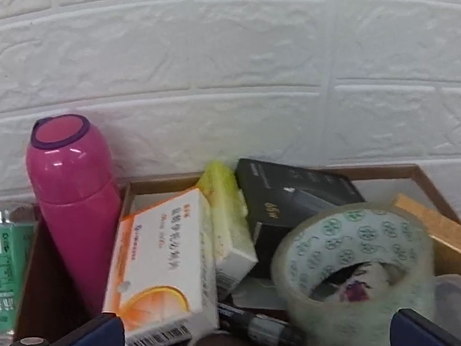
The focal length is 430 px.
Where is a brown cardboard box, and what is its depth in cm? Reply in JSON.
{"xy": [424, 180], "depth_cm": 36.3}
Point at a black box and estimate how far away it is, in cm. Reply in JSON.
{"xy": [292, 197], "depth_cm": 30.3}
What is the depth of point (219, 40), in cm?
28.6
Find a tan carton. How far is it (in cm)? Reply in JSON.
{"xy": [453, 234], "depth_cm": 25.6}
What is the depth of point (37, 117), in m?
0.296
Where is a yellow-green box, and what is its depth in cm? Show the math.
Location: (227, 219)
Endpoints: (212, 229), (247, 221)
Size in the image = sqrt((247 - 212)**2 + (229 - 221)**2) = 36 px
True size ~ 2.4 cm
Depth = focal length * true size / size in the image = 430 * 2.4 / 36 = 28.7 cm
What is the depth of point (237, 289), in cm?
26.9
